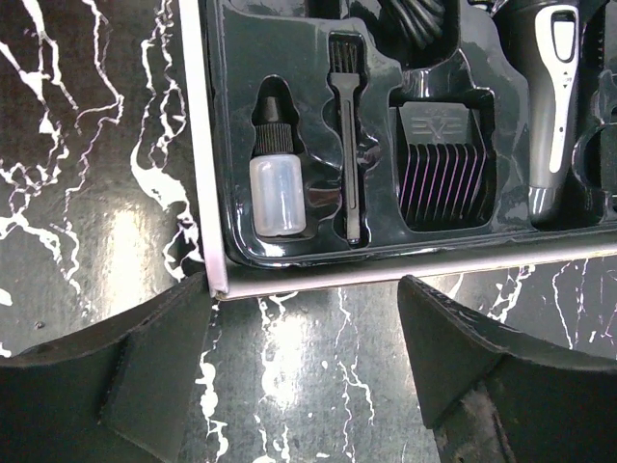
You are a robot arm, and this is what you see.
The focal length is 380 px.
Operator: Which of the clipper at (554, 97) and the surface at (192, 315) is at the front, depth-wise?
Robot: the surface at (192, 315)
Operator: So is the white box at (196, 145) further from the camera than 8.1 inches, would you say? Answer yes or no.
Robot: no
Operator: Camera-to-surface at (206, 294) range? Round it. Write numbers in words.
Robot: five inches
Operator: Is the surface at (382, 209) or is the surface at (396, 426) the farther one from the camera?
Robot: the surface at (396, 426)
